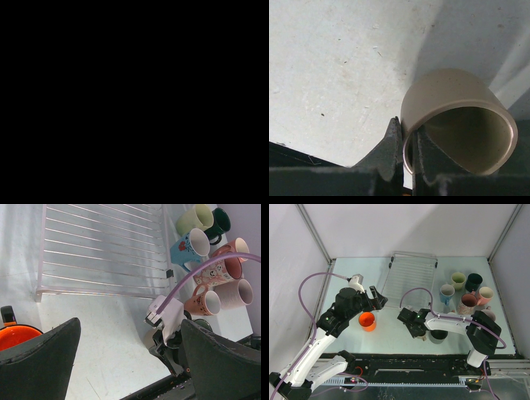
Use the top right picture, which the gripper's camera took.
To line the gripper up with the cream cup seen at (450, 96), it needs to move 0.022 metres right.
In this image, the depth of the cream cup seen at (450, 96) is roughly 0.122 metres.
